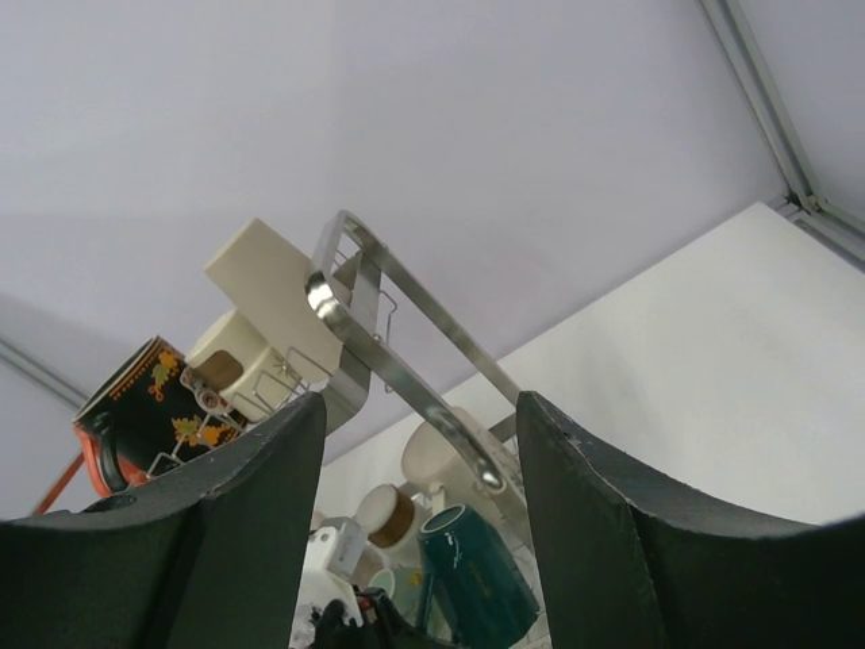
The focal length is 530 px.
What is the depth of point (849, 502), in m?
0.429
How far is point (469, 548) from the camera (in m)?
0.459
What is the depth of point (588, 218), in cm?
79.9
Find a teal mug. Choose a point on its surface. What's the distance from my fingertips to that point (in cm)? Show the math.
Where the fingertips would meet: at (419, 401), depth ~ 14.9 cm
Teal mug: at (480, 575), depth ~ 45.1 cm
Forward = object depth - fingertip depth = 45.1 - 14.9 = 30.2 cm
Right of the fingertips ~ 4.5 cm
Down from the fingertips ~ 19.1 cm
Total distance = sqrt(forward**2 + right**2 + down**2) = sqrt(30.2**2 + 4.5**2 + 19.1**2) = 36.0 cm
